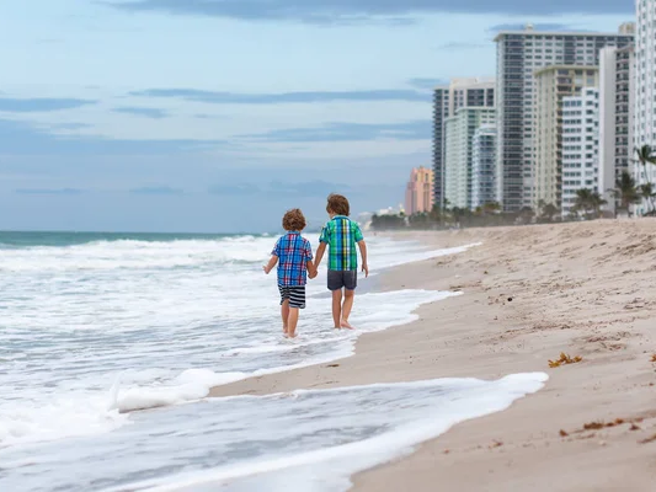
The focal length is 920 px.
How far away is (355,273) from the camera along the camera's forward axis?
34.0ft

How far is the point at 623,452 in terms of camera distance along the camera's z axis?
3314 mm

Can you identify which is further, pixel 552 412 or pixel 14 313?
pixel 14 313

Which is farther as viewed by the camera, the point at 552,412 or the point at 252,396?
the point at 252,396

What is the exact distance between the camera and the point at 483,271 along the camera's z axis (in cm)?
1821

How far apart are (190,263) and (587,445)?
3305 cm

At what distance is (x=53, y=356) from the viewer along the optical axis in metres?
9.28

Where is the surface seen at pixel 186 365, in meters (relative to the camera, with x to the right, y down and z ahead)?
(-1.25, 1.06, 8.09)

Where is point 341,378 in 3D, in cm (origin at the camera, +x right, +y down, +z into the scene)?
(10, 94, 655)

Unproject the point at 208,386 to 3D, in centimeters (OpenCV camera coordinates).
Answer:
(-88, 103, 675)

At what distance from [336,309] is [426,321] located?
1.00 m

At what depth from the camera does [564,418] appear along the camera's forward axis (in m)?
4.05

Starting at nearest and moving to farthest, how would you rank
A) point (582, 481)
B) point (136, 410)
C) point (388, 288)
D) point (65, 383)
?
1. point (582, 481)
2. point (136, 410)
3. point (65, 383)
4. point (388, 288)

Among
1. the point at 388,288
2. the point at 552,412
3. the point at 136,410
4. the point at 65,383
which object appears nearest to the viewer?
the point at 552,412

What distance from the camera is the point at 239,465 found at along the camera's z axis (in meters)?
4.01

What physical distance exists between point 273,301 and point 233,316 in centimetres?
237

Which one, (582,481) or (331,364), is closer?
(582,481)

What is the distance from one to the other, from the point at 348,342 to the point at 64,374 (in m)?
2.70

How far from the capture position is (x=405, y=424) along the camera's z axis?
14.6ft

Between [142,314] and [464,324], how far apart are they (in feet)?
20.1

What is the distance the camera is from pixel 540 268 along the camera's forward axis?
16236 millimetres

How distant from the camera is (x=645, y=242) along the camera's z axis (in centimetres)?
1643

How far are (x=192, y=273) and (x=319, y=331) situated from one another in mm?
17069
